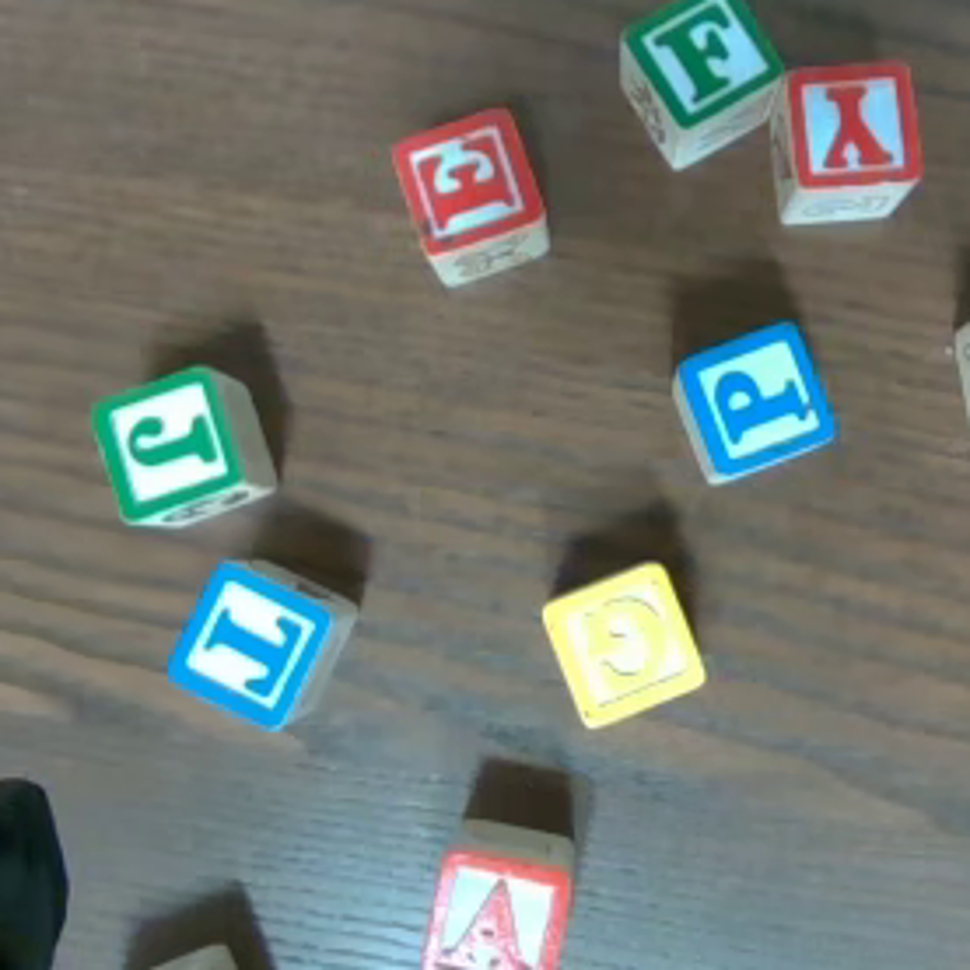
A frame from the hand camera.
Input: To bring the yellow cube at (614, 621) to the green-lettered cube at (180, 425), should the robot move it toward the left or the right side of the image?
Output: left
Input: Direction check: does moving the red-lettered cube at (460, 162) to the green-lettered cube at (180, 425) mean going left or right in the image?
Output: left
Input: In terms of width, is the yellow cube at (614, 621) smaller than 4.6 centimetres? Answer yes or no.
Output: yes
